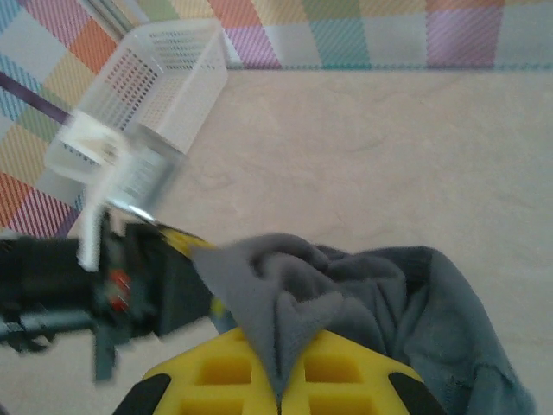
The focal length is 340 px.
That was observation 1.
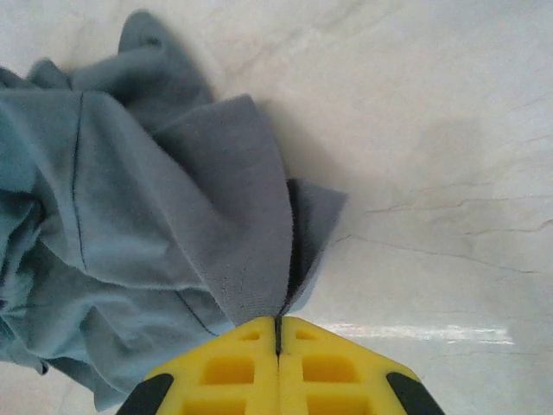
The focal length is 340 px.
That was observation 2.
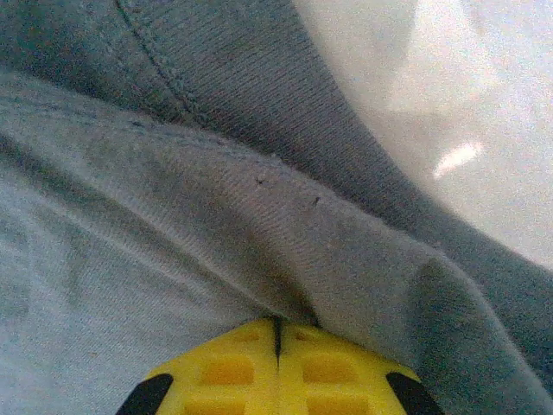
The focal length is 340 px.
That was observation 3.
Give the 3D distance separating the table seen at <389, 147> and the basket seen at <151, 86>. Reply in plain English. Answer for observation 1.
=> Somewhere around 552 mm.
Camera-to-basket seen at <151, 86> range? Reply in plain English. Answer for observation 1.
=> Approximately 755 mm.
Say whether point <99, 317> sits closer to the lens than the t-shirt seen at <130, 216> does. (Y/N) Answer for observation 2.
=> N
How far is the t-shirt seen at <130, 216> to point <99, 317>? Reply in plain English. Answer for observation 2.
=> roughly 85 mm
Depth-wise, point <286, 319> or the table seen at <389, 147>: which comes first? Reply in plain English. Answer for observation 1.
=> Point <286, 319> sits closer.
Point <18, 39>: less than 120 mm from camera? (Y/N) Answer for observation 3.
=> Y
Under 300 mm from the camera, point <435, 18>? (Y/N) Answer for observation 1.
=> N
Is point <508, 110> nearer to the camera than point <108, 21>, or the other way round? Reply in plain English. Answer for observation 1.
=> Going with point <508, 110>.
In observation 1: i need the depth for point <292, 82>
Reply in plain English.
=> Roughly 598 mm.
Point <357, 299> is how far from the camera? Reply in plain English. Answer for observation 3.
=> 72 mm.
